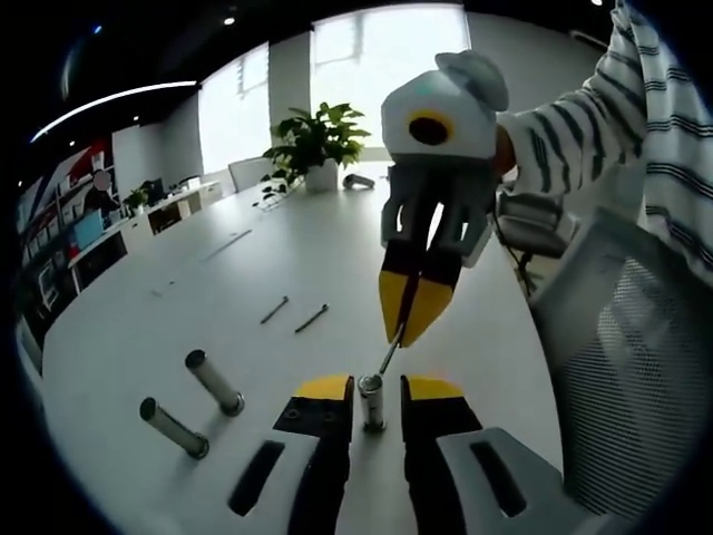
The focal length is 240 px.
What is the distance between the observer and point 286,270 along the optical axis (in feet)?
1.159

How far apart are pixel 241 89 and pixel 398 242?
12.512 ft

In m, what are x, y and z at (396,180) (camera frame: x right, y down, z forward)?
(0.017, -0.069, 0.167)

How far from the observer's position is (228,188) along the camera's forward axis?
3086 mm

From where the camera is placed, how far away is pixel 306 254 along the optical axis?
15.62 inches

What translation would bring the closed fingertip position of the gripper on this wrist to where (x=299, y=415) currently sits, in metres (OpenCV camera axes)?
(-0.029, -0.009, -0.047)

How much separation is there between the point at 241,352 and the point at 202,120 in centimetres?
450.4

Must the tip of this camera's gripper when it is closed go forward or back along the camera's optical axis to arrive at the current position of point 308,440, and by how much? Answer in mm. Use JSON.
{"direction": "back", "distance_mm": 62}

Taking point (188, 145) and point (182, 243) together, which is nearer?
point (182, 243)

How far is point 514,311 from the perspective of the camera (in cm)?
24.9

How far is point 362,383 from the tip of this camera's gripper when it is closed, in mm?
10

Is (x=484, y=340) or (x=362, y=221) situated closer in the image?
(x=484, y=340)

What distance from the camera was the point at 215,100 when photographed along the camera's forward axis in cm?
235.8

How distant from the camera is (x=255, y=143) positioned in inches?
103.15

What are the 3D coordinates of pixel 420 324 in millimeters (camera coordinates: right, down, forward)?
(29, 33, 143)

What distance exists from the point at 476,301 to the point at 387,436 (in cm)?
19.2

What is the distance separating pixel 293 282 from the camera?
0.322m

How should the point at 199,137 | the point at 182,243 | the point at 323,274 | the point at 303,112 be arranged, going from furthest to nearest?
1. the point at 199,137
2. the point at 303,112
3. the point at 182,243
4. the point at 323,274

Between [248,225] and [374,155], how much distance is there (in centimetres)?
209.0

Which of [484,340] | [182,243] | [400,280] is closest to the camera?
[400,280]

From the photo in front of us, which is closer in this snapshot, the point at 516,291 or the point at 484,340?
the point at 484,340

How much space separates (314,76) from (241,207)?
231.4 cm

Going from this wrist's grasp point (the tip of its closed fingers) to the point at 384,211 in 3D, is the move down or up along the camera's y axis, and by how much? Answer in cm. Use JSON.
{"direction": "up", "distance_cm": 10.3}

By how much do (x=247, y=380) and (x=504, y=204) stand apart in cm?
161.9

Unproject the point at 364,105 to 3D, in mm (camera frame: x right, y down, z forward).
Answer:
(-89, -1754, 2037)

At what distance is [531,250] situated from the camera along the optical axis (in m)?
1.109

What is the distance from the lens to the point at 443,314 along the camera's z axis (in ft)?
0.836
